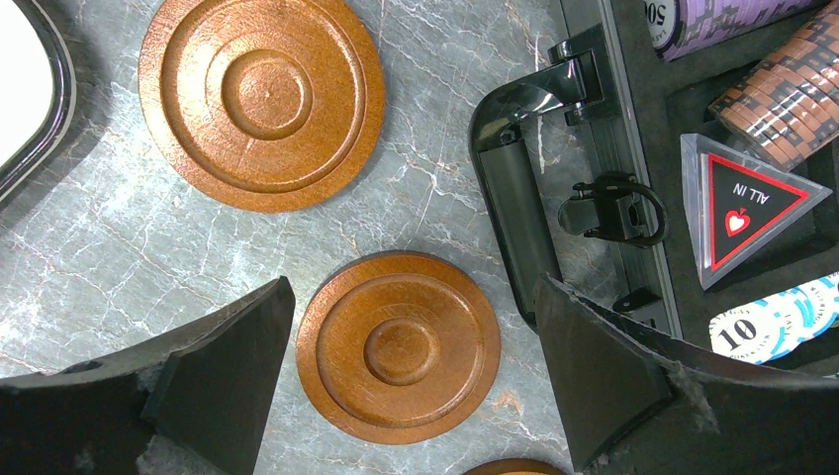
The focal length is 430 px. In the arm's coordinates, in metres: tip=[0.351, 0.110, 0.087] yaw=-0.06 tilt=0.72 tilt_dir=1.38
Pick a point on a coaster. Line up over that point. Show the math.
Coaster: pixel (400, 338)
Going straight down, the gripper lands at: (397, 246)
Error right in the picture ≈ 0.001 m
Error up in the picture ≈ -0.051 m
Picture right, in the arm's axes = (cos(yaw), sin(yaw)) = (cos(-0.06), sin(-0.06)) = (0.998, -0.060)
Picture up, in the arm's axes = (-sin(yaw), cos(yaw)) = (0.060, 0.998)
Move = error right × picture right + error up × picture up = 0.001 × (0.998, -0.060) + (-0.051) × (0.060, 0.998) = (-0.002, -0.051) m
Goal = tip + move = (0.351, 0.110) + (-0.002, -0.051) = (0.349, 0.059) m
Distance to move = √((-0.002)² + (-0.051)²) = 0.051 m
Lined up to begin with (within 0.02 m)? 0.051 ≥ 0.02, so no
